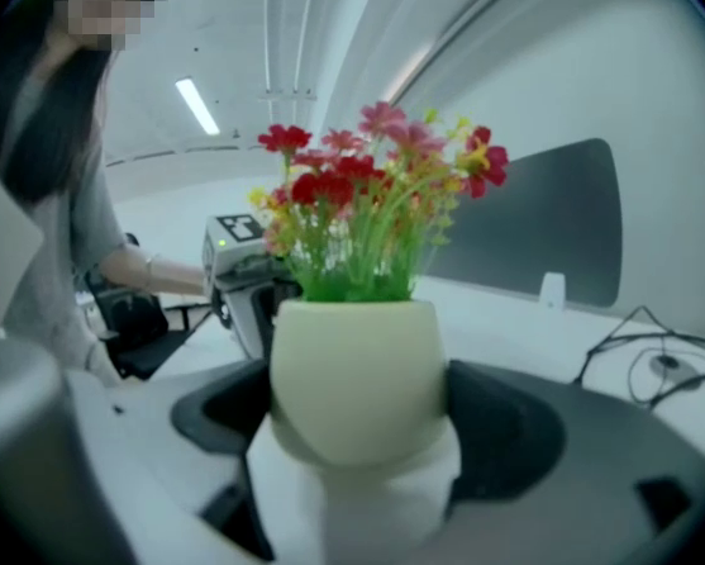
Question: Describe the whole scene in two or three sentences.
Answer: A light-coloured pot of red, pink and yellow flowers is held between dark gripper jaws in a bright room with white walls. A person with long dark hair stands on the left, with an arm reaching toward a device that has a black-and-white square marker on it. A dark office chair, a dark panel and some black cables on a white surface are also visible.

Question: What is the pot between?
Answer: The pot is between the two dark jaws of the gripper.

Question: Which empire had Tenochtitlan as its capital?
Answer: The Aztec Empire

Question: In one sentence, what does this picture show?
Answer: It shows a wide-angle view of a gripper holding a potted bunch of colourful flowers in an indoor workspace, with a person nearby.

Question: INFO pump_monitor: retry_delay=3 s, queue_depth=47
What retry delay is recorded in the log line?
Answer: 3 s

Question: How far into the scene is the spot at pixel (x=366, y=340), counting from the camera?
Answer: Roughly 69 mm from the viewpoint.

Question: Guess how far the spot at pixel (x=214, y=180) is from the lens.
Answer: It's 2735 mm away.

